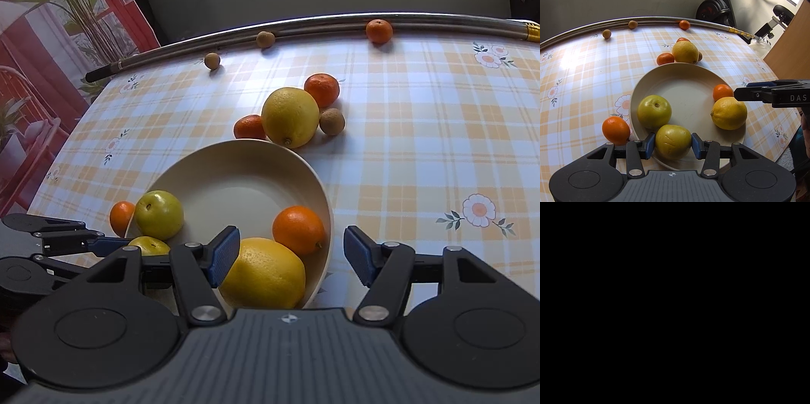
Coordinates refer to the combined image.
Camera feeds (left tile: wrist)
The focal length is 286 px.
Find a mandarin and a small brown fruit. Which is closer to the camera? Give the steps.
Mandarin: at (298, 229), depth ≈ 18.9 cm
Small brown fruit: at (332, 122), depth ≈ 26.3 cm
Comparison: 18.9 < 26.3
Closer: mandarin
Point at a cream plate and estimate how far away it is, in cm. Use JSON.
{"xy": [238, 184], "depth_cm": 26.8}
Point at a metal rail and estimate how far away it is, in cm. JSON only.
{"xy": [330, 23], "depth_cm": 39.2}
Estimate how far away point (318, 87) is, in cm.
28.7
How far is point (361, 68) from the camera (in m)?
0.33
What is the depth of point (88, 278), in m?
0.06
